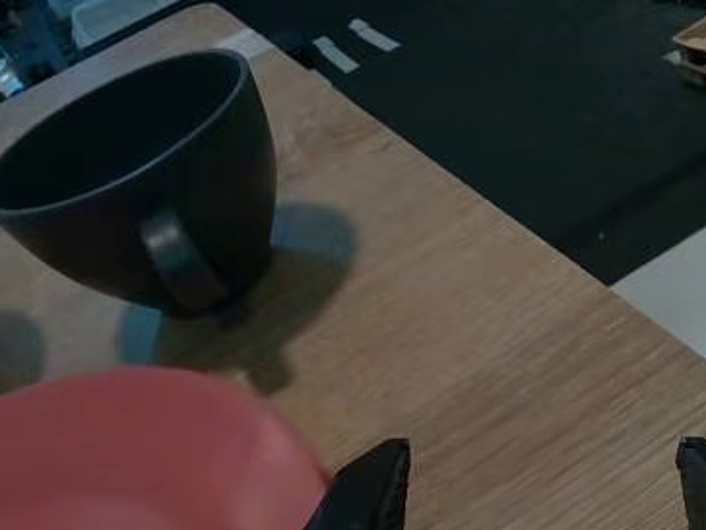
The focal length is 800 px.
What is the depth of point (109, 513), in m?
0.209
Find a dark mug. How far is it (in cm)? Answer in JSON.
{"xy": [138, 191], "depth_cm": 22.0}
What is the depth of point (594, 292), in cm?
21.8
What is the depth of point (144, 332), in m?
0.281
